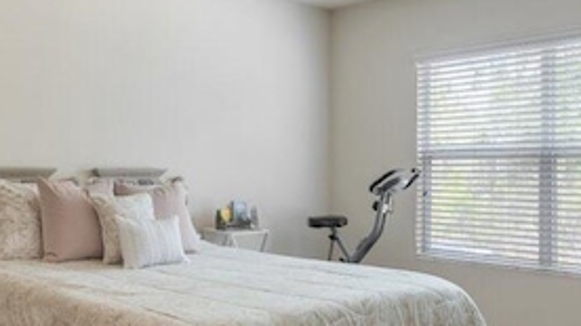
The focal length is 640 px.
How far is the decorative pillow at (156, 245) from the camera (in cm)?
332.8
